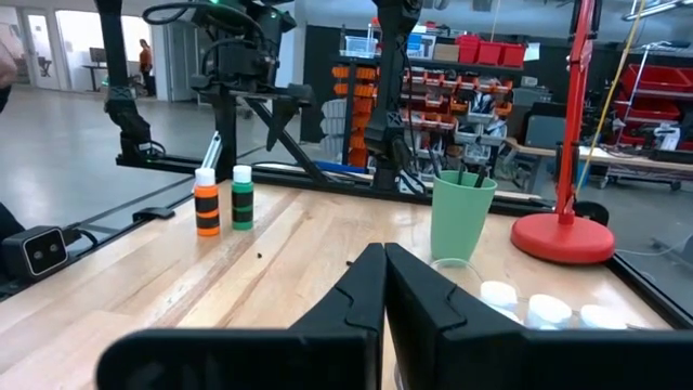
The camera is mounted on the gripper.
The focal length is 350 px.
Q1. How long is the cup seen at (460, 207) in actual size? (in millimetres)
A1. 127 millimetres

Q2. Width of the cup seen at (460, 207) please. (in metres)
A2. 0.072 metres

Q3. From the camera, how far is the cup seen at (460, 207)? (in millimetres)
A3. 474 millimetres

